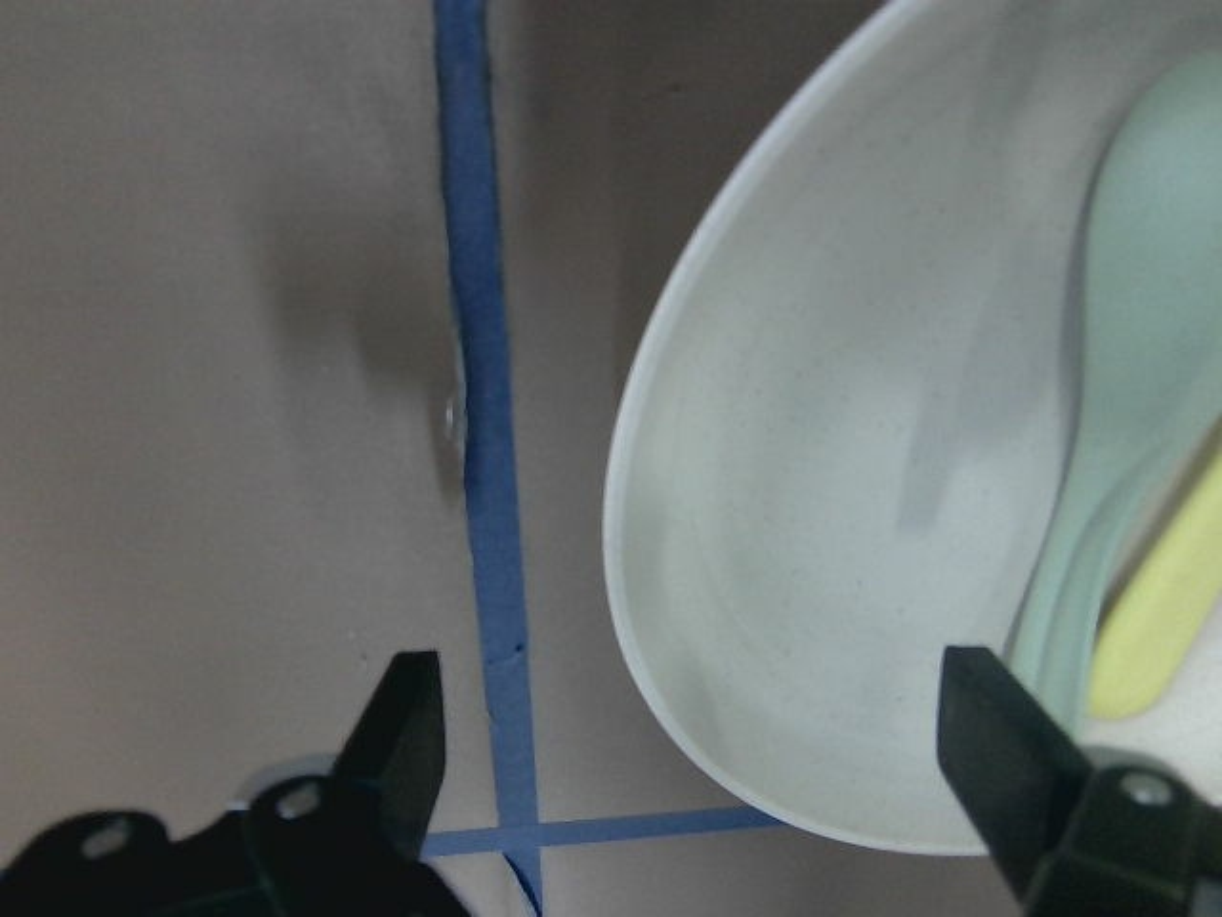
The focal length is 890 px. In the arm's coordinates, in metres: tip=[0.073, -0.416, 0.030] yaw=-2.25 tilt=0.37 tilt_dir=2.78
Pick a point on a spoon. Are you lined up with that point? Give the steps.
Spoon: at (1152, 323)
Going straight down, the gripper lands at: (681, 633)
Offset right in the image ≈ 0.089 m
Offset up in the image ≈ 0.049 m
Image right, in the arm's axes = (cos(yaw), sin(yaw)) = (cos(-2.25), sin(-2.25)) = (-0.628, -0.778)
Image up, in the arm's axes = (-sin(yaw), cos(yaw)) = (0.778, -0.628)
Move = offset right × image right + offset up × image up = 0.089 × (-0.628, -0.778) + 0.049 × (0.778, -0.628) = (-0.018, -0.100) m
New position = tip + move = (0.073, -0.416) + (-0.018, -0.100) = (0.055, -0.516) m
Length of the move = √((-0.018)² + (-0.100)²) = 0.102 m
Lined up (within 0.02 m)? 0.102 ≥ 0.02, so no
